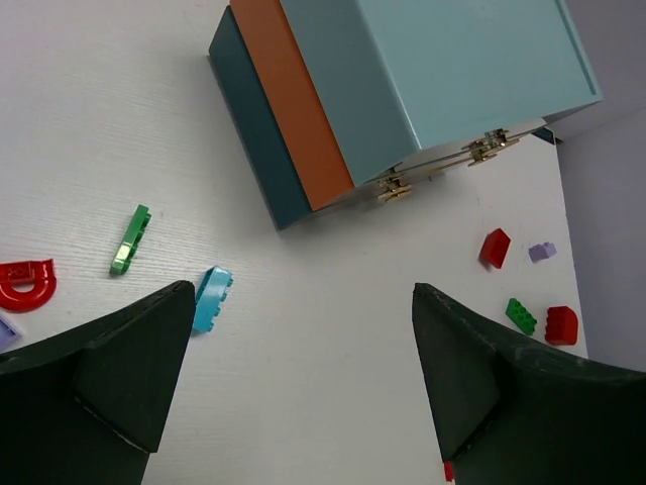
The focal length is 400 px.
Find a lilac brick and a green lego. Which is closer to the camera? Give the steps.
Lilac brick: pixel (541, 252), depth: about 69.8 cm
Green lego: pixel (135, 231), depth: about 36.7 cm
Depths: 36.7 < 69.8
Answer: green lego
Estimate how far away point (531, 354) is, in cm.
7.9
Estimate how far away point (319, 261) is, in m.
0.490
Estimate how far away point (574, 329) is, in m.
0.675
